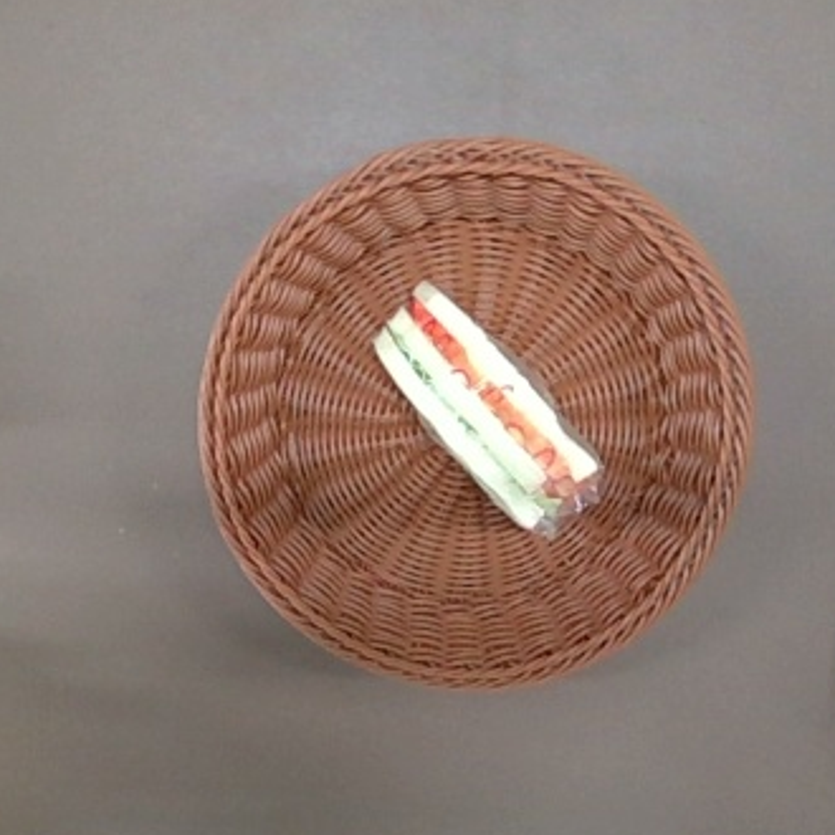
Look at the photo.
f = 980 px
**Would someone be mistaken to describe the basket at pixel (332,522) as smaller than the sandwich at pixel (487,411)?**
yes

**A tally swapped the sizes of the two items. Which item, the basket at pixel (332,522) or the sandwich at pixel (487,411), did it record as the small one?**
the basket

